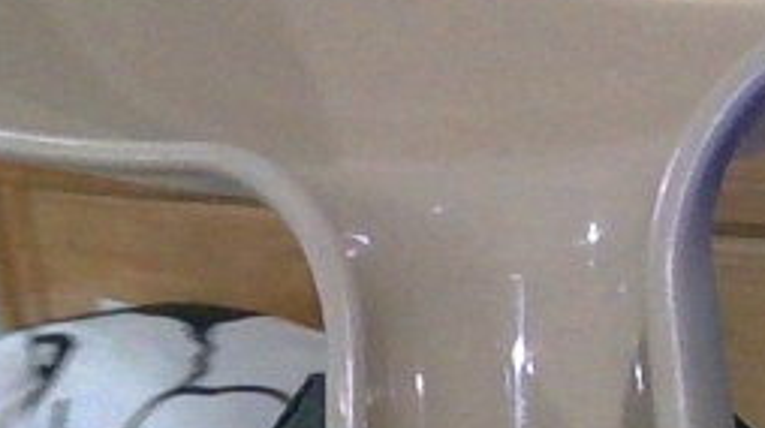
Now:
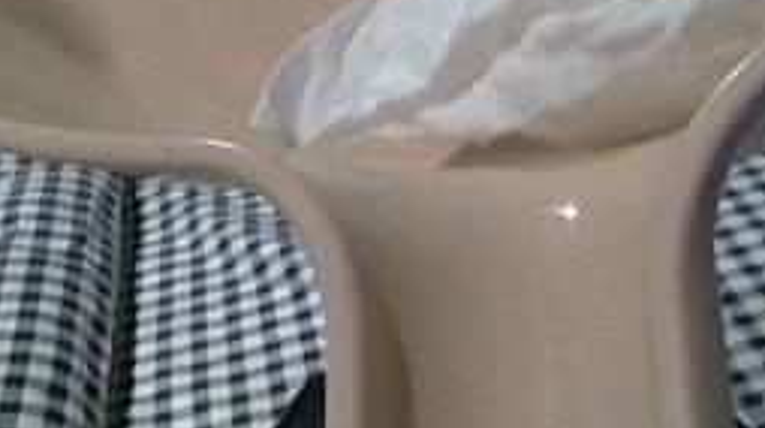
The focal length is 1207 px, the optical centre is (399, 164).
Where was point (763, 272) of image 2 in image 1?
out of view
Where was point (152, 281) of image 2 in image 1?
out of view
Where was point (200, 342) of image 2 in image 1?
out of view
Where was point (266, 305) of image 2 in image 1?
out of view
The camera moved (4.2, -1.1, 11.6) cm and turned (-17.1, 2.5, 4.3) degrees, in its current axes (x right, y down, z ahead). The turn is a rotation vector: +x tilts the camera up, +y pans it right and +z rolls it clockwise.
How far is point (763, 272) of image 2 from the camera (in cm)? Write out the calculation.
Match in image 1: out of view, so can't triangulate
Estimated depth: about 66.0 cm
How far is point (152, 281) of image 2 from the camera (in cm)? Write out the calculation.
Match in image 1: out of view, so can't triangulate
Estimated depth: about 82.3 cm
